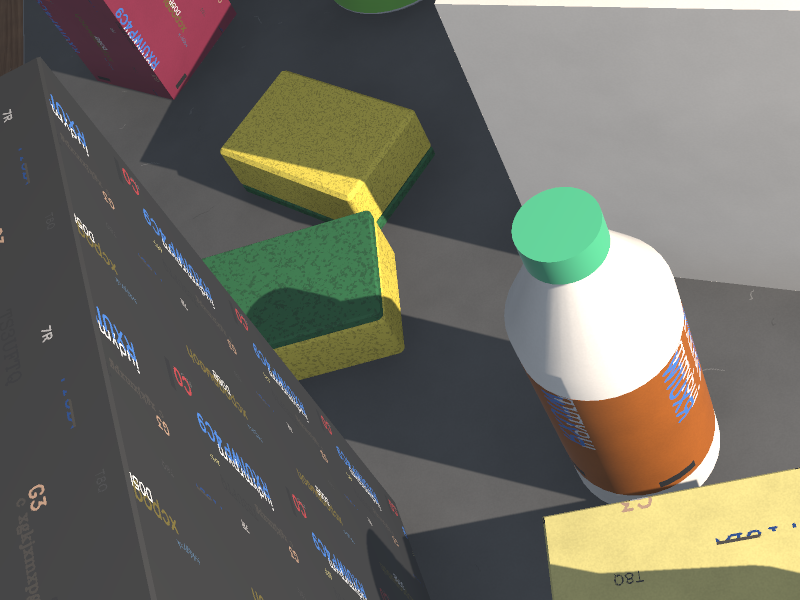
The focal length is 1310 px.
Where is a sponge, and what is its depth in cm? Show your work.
Pixel: (319, 293)
Edges: (291, 232), (332, 370)
Apparent size = sqrt((332 - 291)**2 + (370 - 232)**2) = 144 px
Real size ~ 6.9 cm
Distance = focal length * real size / apparent size = 1310 * 6.9 / 144 = 62.8 cm
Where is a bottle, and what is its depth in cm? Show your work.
Pixel: (609, 351)
Edges: (524, 369), (685, 318)
Apparent size = sqrt((685 - 524)**2 + (369 - 318)**2) = 169 px
Real size ~ 5.9 cm
Distance = focal length * real size / apparent size = 1310 * 5.9 / 169 = 45.7 cm
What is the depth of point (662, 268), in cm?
45.4
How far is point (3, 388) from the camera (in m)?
0.286
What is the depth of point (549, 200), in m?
0.431
